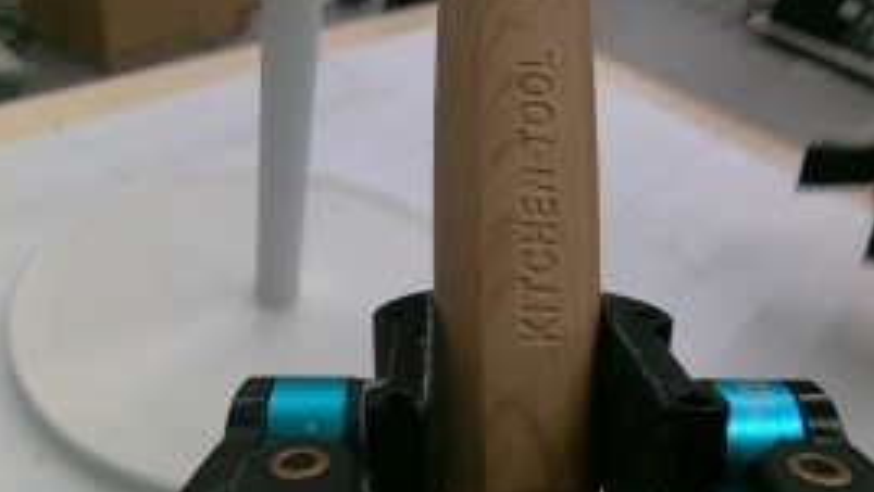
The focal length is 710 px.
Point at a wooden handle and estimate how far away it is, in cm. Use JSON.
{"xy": [516, 219], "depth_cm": 8.1}
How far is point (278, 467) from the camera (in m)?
0.065
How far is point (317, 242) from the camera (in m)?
0.348
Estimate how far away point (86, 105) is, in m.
0.428
